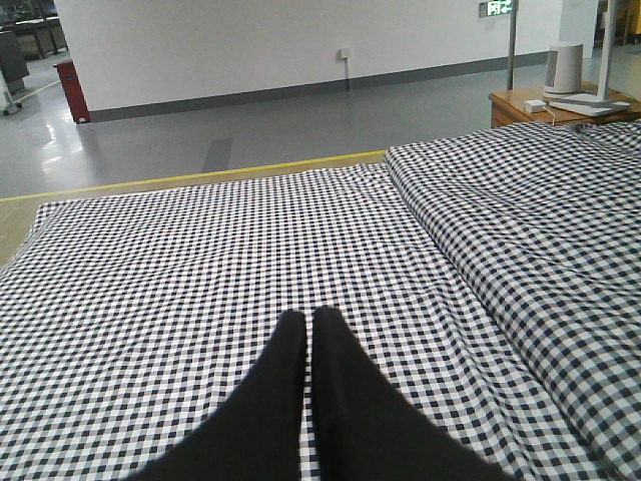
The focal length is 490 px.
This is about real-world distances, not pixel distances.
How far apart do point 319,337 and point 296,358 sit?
0.036 ft

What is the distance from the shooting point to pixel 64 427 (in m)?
0.702

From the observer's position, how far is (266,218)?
4.055ft

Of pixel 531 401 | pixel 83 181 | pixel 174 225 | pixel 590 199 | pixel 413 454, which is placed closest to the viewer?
pixel 413 454

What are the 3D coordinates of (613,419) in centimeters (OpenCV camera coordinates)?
(32.9, 21.4, 53.8)

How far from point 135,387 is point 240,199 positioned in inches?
27.25

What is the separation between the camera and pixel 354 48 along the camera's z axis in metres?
4.372

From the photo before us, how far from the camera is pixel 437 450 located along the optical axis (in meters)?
0.064

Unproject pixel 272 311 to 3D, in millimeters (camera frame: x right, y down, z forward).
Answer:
(-62, 161, 881)

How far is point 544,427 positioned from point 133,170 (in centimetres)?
305.0

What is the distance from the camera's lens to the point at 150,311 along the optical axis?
36.70 inches

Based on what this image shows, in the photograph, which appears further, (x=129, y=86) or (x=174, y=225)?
(x=129, y=86)

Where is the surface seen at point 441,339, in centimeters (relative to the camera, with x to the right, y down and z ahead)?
(20.4, 18.2, 76.4)

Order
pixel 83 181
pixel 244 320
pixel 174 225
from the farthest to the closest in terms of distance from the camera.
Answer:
pixel 83 181, pixel 174 225, pixel 244 320

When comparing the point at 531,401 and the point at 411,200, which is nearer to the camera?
the point at 531,401

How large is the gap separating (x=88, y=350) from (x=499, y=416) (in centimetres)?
65.0

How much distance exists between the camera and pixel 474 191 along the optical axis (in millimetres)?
1094

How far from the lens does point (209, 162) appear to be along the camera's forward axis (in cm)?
319.2

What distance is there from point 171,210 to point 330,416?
132.9cm

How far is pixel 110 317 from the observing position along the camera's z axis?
36.69 inches

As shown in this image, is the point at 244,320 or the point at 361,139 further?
the point at 361,139

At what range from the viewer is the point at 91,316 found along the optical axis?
3.097 feet

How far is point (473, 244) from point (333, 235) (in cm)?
32.5
